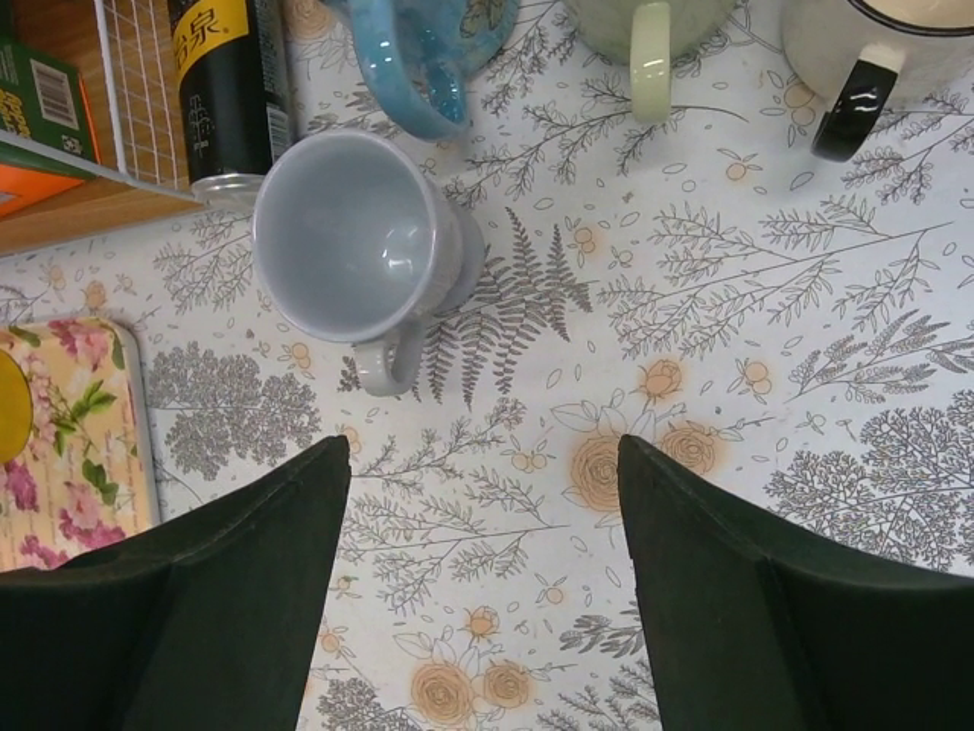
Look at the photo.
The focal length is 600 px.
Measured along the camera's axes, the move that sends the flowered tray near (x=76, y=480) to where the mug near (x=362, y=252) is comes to 22.4 cm right, 14.0 cm up and 10.2 cm back.
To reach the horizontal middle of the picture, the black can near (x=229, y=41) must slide right.
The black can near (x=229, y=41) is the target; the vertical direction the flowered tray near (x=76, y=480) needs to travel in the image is up.
